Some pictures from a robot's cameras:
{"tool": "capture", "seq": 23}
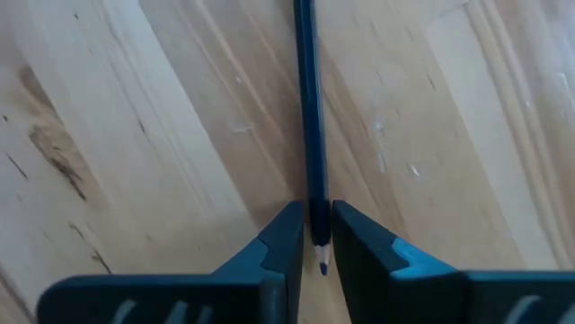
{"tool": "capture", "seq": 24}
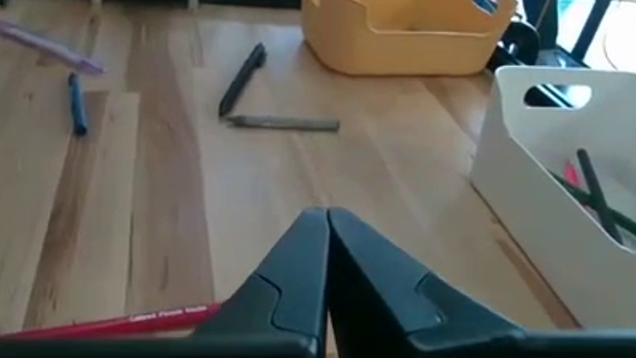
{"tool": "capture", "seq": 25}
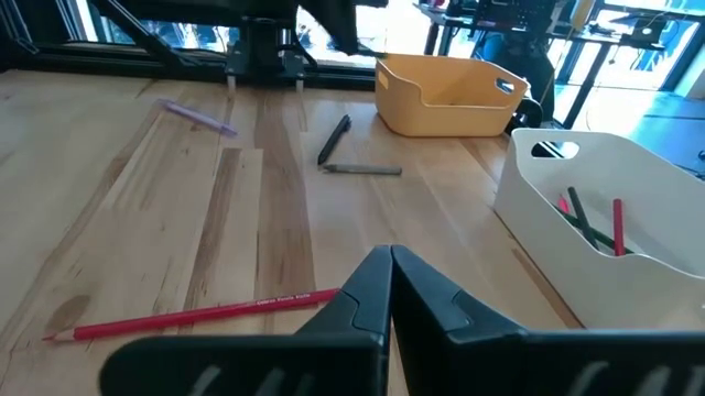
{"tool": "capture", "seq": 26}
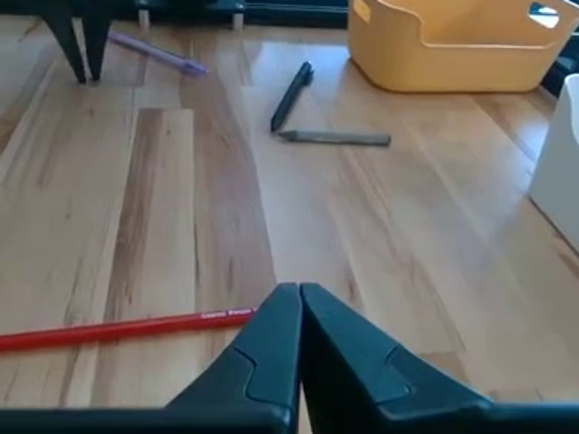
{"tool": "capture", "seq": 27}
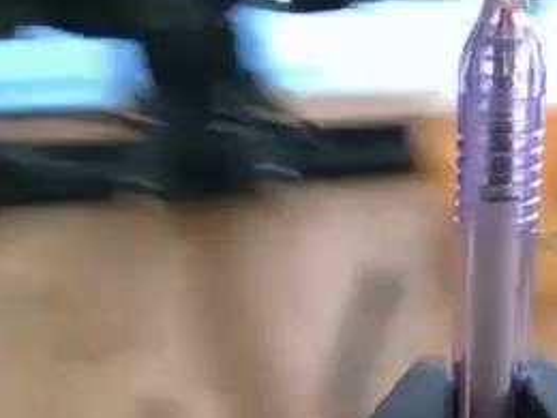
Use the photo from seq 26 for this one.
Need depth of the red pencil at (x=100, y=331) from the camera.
Seen from the camera, the red pencil at (x=100, y=331) lies at a depth of 22.3 centimeters.
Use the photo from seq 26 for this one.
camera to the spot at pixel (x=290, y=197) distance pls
Relative to the camera, the spot at pixel (x=290, y=197) sits at a depth of 32.7 centimeters.
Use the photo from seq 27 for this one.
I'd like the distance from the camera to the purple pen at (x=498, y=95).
As far as I can tell, the purple pen at (x=498, y=95) is 8.4 centimeters from the camera.
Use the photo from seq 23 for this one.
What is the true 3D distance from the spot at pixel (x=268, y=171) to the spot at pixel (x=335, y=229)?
The distance of the spot at pixel (x=268, y=171) from the spot at pixel (x=335, y=229) is about 3.2 centimeters.
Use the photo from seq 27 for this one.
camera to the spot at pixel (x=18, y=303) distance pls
The depth of the spot at pixel (x=18, y=303) is 48.3 centimeters.
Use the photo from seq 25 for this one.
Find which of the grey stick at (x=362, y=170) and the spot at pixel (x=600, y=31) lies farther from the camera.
Checking the grey stick at (x=362, y=170) against the spot at pixel (x=600, y=31), the farther from the camera turns out to be the spot at pixel (x=600, y=31).
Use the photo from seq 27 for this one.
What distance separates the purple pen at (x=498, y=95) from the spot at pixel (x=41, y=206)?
A straight line from the purple pen at (x=498, y=95) to the spot at pixel (x=41, y=206) would be 53.6 centimeters long.
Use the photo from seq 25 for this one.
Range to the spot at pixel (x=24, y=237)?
In camera coordinates, the spot at pixel (x=24, y=237) has a depth of 25.9 centimeters.
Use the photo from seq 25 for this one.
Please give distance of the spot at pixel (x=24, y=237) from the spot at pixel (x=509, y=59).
The segment joining the spot at pixel (x=24, y=237) and the spot at pixel (x=509, y=59) has a length of 309.0 centimeters.
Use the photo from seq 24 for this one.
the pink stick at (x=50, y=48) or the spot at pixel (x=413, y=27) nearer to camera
Of the pink stick at (x=50, y=48) and the spot at pixel (x=413, y=27), the shallower in depth is the pink stick at (x=50, y=48).
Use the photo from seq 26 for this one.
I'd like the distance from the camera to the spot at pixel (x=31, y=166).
The estimated depth of the spot at pixel (x=31, y=166) from the camera is 31.9 centimeters.
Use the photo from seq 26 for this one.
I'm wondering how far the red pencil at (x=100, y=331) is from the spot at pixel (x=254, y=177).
distance from the spot at pixel (x=254, y=177) to the red pencil at (x=100, y=331) is roughly 15.4 centimeters
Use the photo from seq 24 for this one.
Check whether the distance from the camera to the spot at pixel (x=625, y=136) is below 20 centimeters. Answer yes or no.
No
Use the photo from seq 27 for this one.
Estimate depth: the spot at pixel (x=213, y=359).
As far as I can tell, the spot at pixel (x=213, y=359) is 42.6 centimeters from the camera.
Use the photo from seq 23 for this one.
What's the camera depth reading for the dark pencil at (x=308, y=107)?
The estimated depth of the dark pencil at (x=308, y=107) from the camera is 10.2 centimeters.
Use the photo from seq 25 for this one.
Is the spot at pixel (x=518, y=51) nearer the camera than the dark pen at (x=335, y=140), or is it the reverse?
Depth-wise, of the spot at pixel (x=518, y=51) and the dark pen at (x=335, y=140), the nearer is the dark pen at (x=335, y=140).
